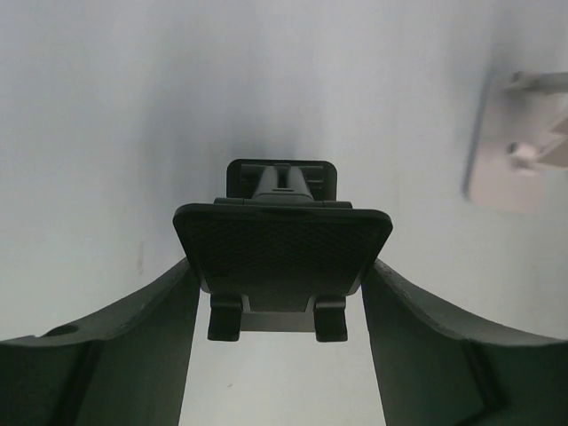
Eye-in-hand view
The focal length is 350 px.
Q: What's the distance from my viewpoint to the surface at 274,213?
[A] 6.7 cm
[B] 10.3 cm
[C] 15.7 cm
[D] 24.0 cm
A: [B] 10.3 cm
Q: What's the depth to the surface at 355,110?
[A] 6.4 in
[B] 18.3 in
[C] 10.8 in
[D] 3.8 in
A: [C] 10.8 in
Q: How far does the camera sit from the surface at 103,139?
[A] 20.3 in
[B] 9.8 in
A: [B] 9.8 in
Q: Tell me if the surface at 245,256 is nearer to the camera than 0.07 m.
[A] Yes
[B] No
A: [B] No
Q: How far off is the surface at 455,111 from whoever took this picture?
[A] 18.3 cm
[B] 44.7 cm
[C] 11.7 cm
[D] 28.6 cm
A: [D] 28.6 cm
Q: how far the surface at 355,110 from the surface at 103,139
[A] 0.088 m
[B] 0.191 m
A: [B] 0.191 m
